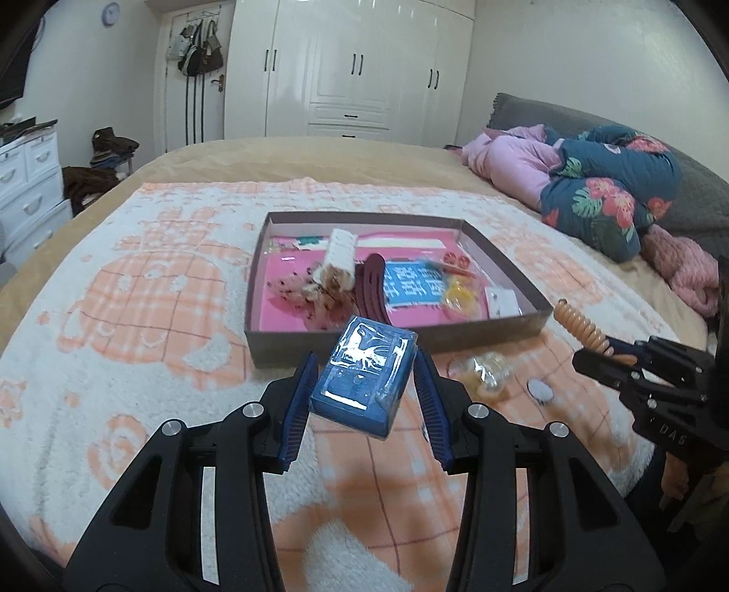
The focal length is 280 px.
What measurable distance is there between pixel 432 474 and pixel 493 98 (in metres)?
2.900

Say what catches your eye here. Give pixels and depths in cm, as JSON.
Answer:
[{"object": "blanket", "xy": [136, 318], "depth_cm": 21.0}, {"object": "blue wrapped box", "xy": [363, 374], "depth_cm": 9.7}, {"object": "blue card", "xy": [414, 284], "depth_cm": 31.7}, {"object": "brown tray", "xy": [455, 339], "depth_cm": 23.3}]

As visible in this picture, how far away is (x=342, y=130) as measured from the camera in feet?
7.752

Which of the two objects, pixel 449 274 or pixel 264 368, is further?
pixel 449 274

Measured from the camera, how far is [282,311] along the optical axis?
257 millimetres

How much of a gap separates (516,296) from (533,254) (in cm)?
20.0

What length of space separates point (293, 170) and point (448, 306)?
58.9 cm

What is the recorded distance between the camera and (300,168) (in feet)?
2.370

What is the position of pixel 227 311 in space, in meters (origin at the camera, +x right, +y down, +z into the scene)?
(-0.131, 0.021, 0.246)

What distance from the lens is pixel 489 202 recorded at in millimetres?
698

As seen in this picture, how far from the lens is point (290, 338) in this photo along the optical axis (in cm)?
19.0

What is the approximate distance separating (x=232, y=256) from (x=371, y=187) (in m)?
0.392

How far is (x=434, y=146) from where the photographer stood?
8.746 feet

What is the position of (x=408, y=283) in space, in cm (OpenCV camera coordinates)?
(5.0, -0.8, 31.7)

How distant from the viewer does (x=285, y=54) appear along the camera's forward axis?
1769mm

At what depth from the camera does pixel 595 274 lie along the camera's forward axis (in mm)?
435

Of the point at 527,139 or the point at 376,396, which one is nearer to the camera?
the point at 376,396

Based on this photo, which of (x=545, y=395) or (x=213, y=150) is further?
(x=213, y=150)
